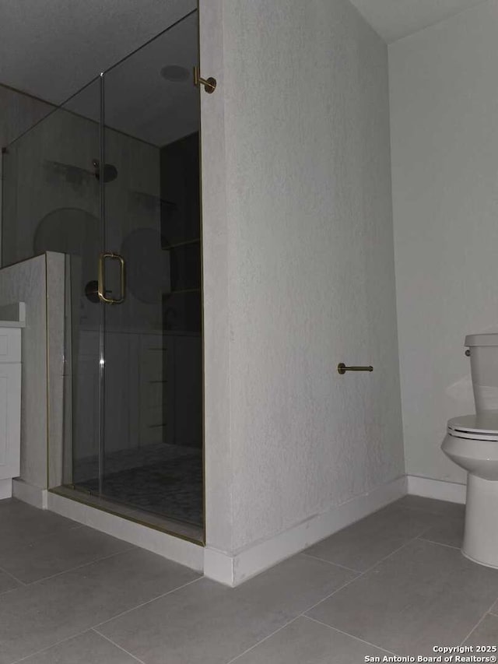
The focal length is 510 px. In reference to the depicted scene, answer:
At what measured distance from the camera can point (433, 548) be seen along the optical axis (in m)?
1.87

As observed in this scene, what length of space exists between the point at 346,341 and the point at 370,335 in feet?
0.78

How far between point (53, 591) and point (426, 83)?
270cm

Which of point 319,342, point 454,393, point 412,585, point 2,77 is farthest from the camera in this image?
point 2,77

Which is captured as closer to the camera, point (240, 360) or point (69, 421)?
point (240, 360)

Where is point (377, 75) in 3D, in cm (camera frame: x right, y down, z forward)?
(65, -130, 260)

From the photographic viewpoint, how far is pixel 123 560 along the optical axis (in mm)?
1795

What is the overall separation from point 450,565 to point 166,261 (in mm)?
1591

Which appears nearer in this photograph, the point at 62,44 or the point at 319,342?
the point at 319,342

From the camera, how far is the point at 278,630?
52.2 inches

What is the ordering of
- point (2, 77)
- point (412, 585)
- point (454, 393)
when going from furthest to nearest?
point (2, 77) > point (454, 393) > point (412, 585)

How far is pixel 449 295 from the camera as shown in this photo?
2457mm

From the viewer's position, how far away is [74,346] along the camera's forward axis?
8.06ft

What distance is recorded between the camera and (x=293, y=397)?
188 centimetres

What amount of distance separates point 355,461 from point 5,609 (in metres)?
1.40

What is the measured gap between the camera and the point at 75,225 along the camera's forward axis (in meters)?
2.56

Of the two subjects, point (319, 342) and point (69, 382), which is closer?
point (319, 342)

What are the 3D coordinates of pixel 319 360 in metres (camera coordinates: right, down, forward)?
(0.28, 0.11, 2.04)

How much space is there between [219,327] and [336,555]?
3.01 ft

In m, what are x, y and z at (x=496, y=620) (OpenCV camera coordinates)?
(0.66, 0.77, 1.36)

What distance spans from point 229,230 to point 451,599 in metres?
1.29

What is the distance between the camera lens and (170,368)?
7.27ft

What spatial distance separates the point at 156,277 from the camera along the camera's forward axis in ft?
7.47
